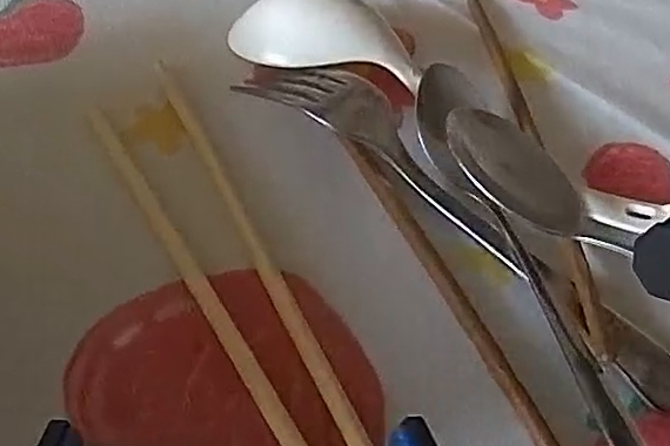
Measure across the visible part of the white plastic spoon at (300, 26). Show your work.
Actual span ~ 6.0 cm
Edge pixels: (239, 16), (404, 45)
Span in the image = sqrt((404 - 239)**2 + (45 - 16)**2) = 168 px
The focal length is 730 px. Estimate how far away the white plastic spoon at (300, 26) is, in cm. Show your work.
Depth = focal length * actual span / span in the image = 730 * 6.0 / 168 = 26.1 cm
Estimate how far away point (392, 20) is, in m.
0.279
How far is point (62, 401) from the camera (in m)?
0.171
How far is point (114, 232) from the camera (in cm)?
20.4
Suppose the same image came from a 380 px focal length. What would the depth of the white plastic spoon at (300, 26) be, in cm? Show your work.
Depth = focal length * actual span / span in the image = 380 * 6.0 / 168 = 13.6 cm
